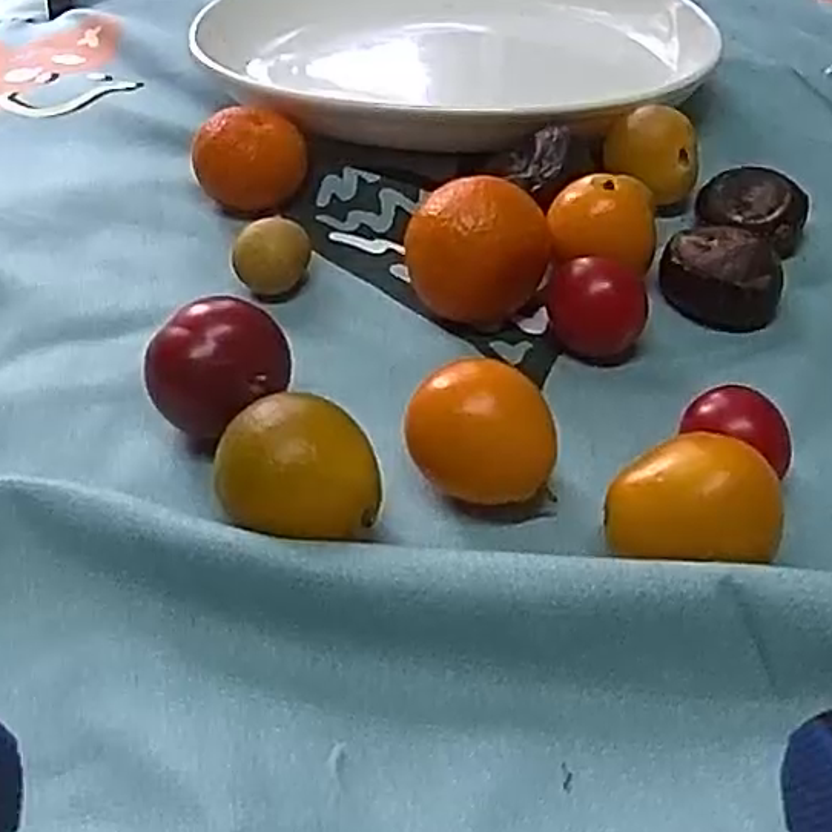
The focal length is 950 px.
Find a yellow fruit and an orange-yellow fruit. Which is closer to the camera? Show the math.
Yellow fruit: at (700, 496), depth ≈ 20.2 cm
Orange-yellow fruit: at (478, 427), depth ≈ 22.6 cm
Comparison: 20.2 < 22.6
Closer to the camera: yellow fruit
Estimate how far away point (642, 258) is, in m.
0.292
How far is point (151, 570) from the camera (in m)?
0.216
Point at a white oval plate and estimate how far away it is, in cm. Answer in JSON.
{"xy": [393, 46], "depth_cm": 45.9}
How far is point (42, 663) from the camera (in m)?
0.207
